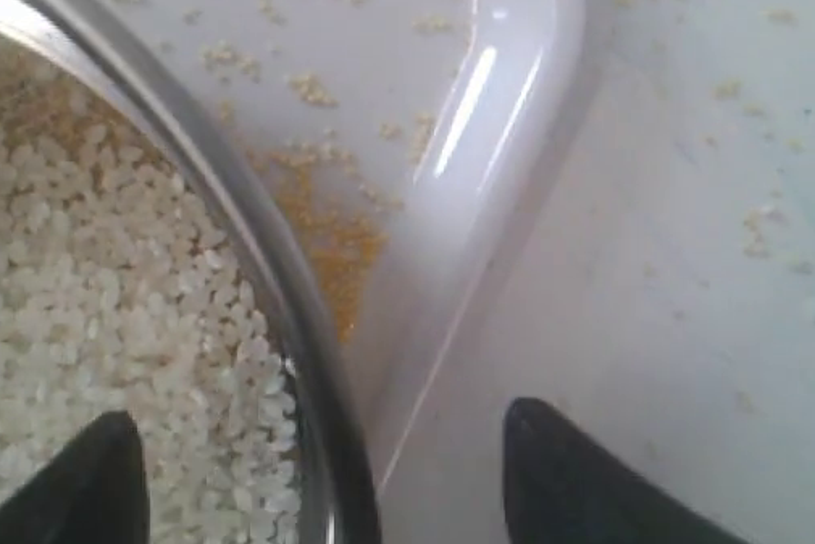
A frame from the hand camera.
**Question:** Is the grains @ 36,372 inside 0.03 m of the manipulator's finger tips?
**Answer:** No

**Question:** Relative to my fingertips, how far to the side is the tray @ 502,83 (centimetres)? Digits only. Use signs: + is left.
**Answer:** -3.5

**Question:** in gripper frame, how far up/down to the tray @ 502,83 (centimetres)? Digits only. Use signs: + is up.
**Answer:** 5.3

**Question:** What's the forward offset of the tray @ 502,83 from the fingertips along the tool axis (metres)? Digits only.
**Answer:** 0.046

